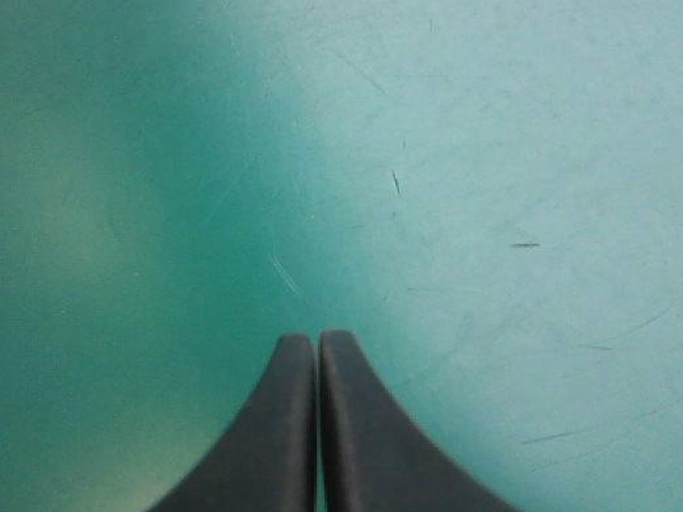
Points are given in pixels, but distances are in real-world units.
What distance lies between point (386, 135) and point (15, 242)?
15.3cm

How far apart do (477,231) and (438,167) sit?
0.028 metres

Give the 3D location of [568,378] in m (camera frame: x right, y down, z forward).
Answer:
(0.073, 0.039, 0.218)

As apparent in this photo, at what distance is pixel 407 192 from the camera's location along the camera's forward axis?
24.0cm

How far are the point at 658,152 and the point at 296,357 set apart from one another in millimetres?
182

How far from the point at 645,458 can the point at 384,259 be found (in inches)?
3.97

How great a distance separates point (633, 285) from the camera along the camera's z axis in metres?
0.223

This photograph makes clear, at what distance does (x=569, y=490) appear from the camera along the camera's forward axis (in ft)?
0.689

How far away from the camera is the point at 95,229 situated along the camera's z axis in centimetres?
25.2

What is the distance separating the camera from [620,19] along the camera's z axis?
248 millimetres

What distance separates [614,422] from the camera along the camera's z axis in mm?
213

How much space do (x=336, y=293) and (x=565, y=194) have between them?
0.288 feet

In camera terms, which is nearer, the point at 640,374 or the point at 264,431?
the point at 264,431

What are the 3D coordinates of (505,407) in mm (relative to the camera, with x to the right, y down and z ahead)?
(53, 49, 218)

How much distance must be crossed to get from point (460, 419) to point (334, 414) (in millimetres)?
137

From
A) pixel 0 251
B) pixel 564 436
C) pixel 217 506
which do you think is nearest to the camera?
pixel 217 506

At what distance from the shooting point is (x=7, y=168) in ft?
0.866

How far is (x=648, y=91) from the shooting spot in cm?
23.9

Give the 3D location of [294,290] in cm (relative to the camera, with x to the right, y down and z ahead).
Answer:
(-1.7, 1.3, 23.6)

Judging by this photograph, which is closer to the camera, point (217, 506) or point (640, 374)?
point (217, 506)

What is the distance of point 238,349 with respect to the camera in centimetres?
23.3

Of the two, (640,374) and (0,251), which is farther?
(0,251)

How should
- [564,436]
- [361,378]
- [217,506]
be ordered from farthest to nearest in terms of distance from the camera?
[564,436], [361,378], [217,506]
